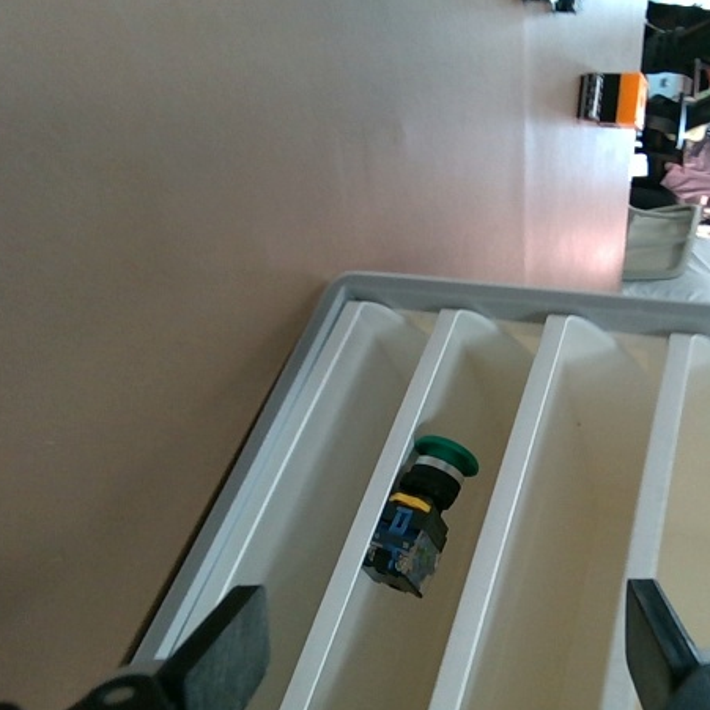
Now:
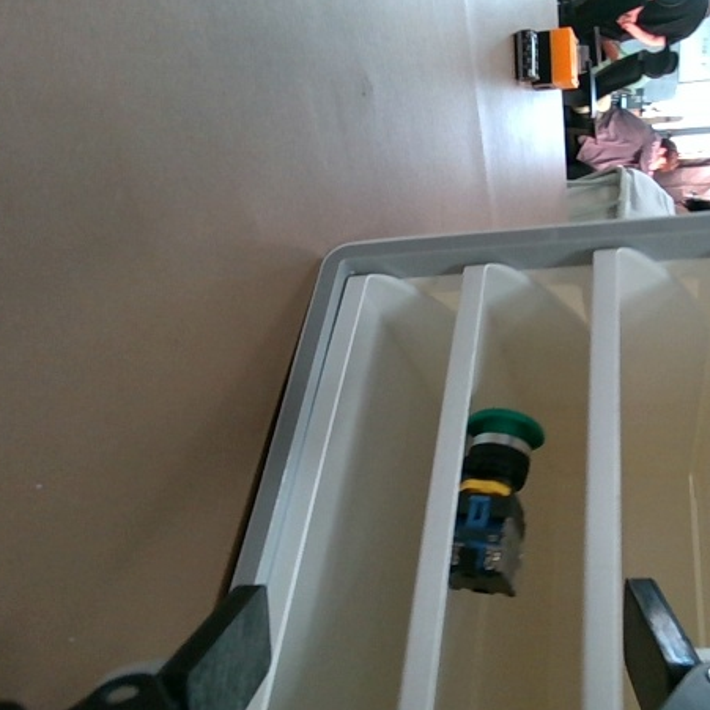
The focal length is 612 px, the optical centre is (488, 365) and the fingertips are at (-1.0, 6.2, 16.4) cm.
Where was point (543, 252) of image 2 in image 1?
[509, 308]
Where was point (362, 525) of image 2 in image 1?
[317, 513]
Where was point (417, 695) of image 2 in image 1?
[311, 665]
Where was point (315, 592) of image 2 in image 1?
[264, 561]
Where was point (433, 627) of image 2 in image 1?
[339, 610]
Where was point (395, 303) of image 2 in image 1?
[386, 327]
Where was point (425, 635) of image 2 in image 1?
[330, 616]
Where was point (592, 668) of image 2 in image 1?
[447, 670]
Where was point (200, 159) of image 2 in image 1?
[223, 203]
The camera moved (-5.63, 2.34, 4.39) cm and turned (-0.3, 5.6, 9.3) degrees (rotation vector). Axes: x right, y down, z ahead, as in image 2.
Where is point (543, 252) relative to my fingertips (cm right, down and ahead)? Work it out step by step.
Same point in image 1: (509, 308)
Lens distortion: small
With the camera's turn undone = (509, 308) rotated by (0.3, -5.6, -9.3) degrees = (440, 307)
Parallax in x = 440 - 543 = -103 px
Pixels from centre = 440 - 488 = -48 px
Depth = (focal length * move right - pixels from centre * move ahead) / parallax = (612 * (-5.63) - (-48) * 4.39) / (-103) = (-3445.56 - (-210.72)) / (-103) = -3234.84 / (-103) = 31.4 cm
Right of the camera = (x - centre x) * depth / focal length = (543 - 488) * 31.4 / 612 = 2.8 cm
Down from the camera = (y - centre y) * depth / focal length = (252 - 365) * 31.4 / 612 = -5.8 cm
From the fingertips = (right, down, depth) - fingertips = (2.8, -5.8, 31.4) - (-1.0, 6.2, 16.4) = (3.8, -12.0, 15.0) cm
Between the fingers? no
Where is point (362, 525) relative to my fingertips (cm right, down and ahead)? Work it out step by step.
Same point in image 1: (317, 513)
Lens distortion: small
With the camera's turn undone = (317, 513) rotated by (0.3, -5.6, -9.3) degrees = (278, 546)
Parallax in x = 278 - 362 = -84 px
Pixels from centre = 278 - 488 = -210 px
Depth = (focal length * move right - pixels from centre * move ahead) / parallax = (612 * (-5.63) - (-210) * 4.39) / (-84) = (-3445.56 - (-921.9)) / (-84) = -2523.66 / (-84) = 30.0 cm
Right of the camera = (x - centre x) * depth / focal length = (362 - 488) * 30.0 / 612 = -6.2 cm
Down from the camera = (y - centre y) * depth / focal length = (525 - 365) * 30.0 / 612 = 7.8 cm
From the fingertips = (right, down, depth) - fingertips = (-6.2, 7.8, 30.0) - (-1.0, 6.2, 16.4) = (-5.2, 1.6, 13.6) cm
Between the fingers? no
